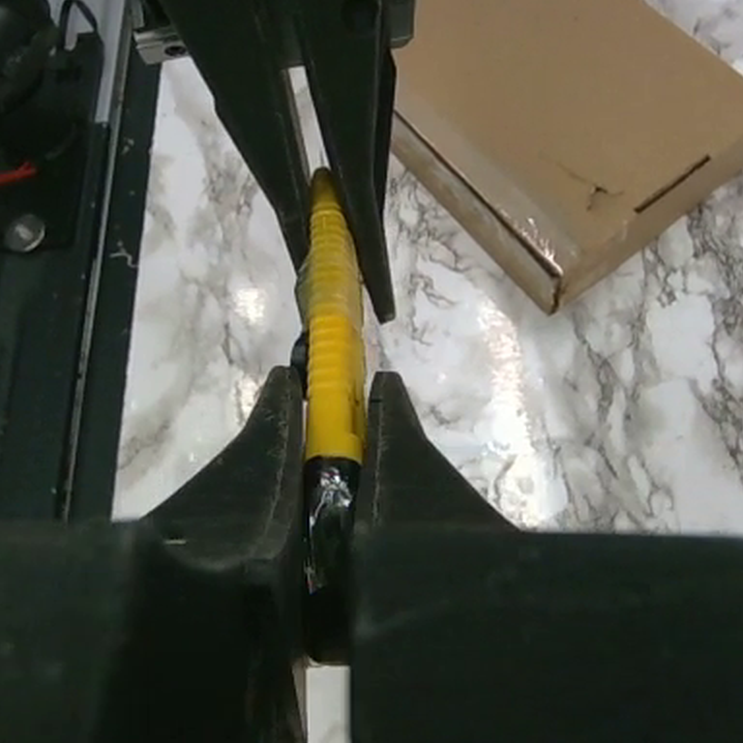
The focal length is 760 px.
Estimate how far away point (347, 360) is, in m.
0.15
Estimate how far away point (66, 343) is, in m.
0.52
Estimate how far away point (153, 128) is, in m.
0.59
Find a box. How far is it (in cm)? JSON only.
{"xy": [567, 120], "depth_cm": 47.3}
